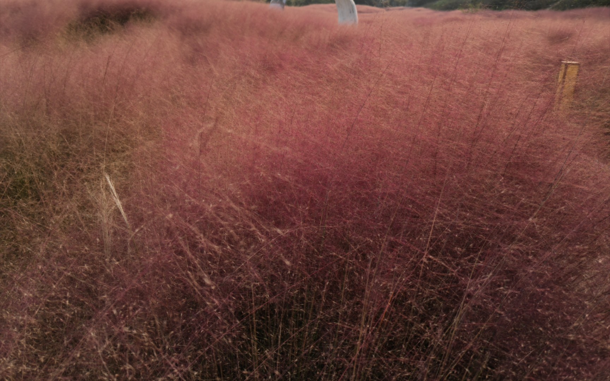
What's the depth to the yellow wooden stake? Round it.
13ft
